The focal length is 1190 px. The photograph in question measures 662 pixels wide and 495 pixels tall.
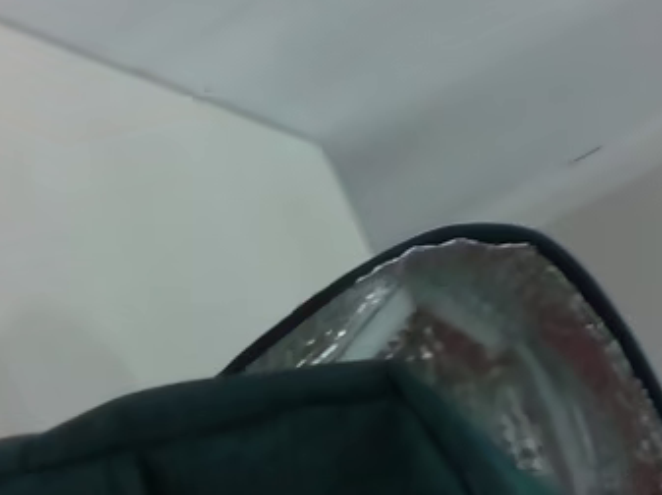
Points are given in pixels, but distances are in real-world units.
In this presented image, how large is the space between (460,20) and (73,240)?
0.331 m

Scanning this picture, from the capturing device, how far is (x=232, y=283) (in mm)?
610

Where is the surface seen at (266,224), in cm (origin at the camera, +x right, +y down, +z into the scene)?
(-3.7, -1.3, 68.9)

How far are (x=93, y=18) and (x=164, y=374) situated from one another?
0.538ft

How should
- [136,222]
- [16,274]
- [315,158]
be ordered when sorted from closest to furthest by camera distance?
[16,274], [136,222], [315,158]

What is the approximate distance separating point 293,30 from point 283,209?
125 millimetres

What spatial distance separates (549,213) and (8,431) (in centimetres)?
105.2

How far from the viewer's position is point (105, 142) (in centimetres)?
55.4

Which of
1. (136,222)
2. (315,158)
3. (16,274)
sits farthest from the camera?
(315,158)

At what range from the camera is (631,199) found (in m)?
1.397

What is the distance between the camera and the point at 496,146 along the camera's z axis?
3.354 feet

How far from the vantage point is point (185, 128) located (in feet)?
2.115

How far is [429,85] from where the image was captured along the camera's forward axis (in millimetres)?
819

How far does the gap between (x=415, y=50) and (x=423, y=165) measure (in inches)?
9.93

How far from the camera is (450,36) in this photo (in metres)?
0.748

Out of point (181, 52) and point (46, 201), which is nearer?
point (46, 201)

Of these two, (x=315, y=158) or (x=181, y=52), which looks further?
(x=315, y=158)

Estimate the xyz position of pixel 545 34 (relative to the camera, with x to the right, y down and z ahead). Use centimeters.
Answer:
(14.3, -14.2, 81.5)

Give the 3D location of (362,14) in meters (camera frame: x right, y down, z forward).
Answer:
(0.017, -0.126, 0.661)

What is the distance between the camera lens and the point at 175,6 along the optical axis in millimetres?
565

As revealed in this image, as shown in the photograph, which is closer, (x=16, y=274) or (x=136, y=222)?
(x=16, y=274)

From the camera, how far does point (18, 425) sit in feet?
1.319

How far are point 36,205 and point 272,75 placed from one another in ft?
0.797
